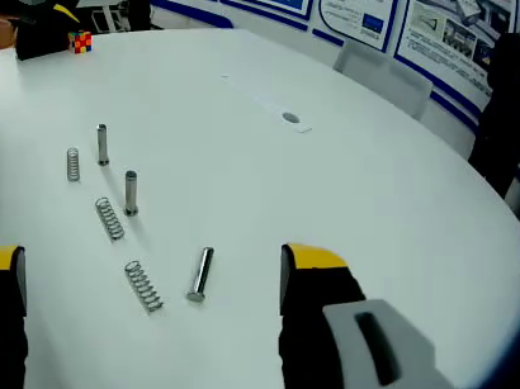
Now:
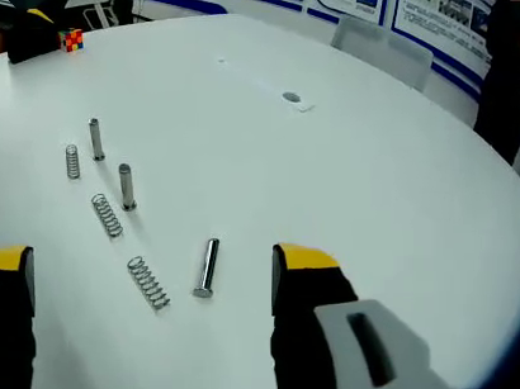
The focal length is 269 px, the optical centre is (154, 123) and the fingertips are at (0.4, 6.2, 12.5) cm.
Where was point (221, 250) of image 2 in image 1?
[215, 258]
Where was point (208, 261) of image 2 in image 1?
[202, 268]
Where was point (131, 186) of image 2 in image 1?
[134, 193]
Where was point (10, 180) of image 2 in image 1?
[14, 178]
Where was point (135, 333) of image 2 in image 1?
[128, 335]
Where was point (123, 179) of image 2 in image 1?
[128, 185]
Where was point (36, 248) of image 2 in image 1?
[27, 249]
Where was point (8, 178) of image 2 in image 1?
[12, 175]
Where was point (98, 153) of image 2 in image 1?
[103, 158]
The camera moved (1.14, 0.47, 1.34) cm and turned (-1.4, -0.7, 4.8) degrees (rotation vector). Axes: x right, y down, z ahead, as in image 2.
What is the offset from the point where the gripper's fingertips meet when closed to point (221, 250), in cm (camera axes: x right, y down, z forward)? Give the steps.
Match in image 1: (215, 258)
Lens distortion: too large to triangulate
Estimated depth ≈ 23.1 cm
Right of the camera ≈ 6.5 cm
Down from the camera ≈ 12.1 cm
From the fingertips = (right, down, depth) − fingertips = (6.5, 12.1, 23.1) − (0.4, 6.2, 12.5) = (6.1, 5.9, 10.6) cm
Would closing now pinch that exact spot? no
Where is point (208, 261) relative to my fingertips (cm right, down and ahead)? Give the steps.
Match in image 1: (202, 268)
Lens distortion: too large to triangulate
Estimated depth ≈ 21.6 cm
Right of the camera ≈ 4.9 cm
Down from the camera ≈ 12.5 cm
From the fingertips = (right, down, depth) − fingertips = (4.9, 12.5, 21.6) − (0.4, 6.2, 12.5) = (4.5, 6.3, 9.1) cm
Would closing now pinch that exact spot? no
